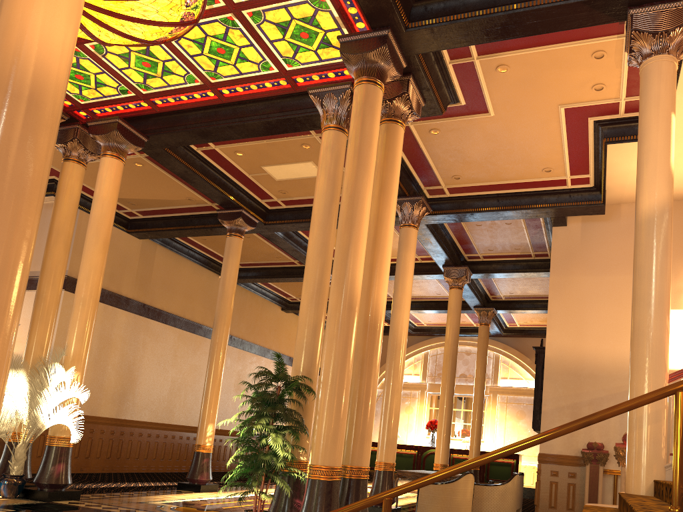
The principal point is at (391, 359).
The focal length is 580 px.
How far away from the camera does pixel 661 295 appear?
5.58 meters

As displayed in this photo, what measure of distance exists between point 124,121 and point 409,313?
5681mm

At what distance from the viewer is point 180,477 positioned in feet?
48.2

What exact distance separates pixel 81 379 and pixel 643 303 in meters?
7.81

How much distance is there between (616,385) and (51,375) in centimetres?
944

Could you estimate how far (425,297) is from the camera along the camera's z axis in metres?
19.0

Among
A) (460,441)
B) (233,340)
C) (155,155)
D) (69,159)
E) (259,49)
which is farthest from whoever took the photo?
(460,441)

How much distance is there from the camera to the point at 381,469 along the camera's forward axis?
10.3 meters

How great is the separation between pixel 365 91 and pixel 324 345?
301 centimetres

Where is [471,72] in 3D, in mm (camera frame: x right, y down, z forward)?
(1078, -3835, 7747)

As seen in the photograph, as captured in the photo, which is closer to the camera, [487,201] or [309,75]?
[309,75]

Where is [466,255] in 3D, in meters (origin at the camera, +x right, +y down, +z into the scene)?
(1.98, -2.65, 14.74)

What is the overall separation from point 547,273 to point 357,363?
904 centimetres

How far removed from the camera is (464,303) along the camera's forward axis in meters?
19.1

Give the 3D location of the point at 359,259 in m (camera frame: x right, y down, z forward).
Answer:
(-0.33, -1.12, 6.49)

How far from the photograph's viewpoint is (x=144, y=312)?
49.5ft

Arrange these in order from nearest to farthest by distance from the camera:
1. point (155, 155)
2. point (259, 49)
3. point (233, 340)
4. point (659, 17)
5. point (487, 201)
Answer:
point (659, 17) → point (259, 49) → point (155, 155) → point (487, 201) → point (233, 340)

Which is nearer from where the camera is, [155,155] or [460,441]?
[155,155]

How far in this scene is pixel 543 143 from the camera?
9316 millimetres

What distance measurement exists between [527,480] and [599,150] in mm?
14825

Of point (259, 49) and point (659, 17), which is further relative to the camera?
point (259, 49)

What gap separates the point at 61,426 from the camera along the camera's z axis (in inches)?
336

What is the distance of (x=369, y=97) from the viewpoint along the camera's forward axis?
6.74m
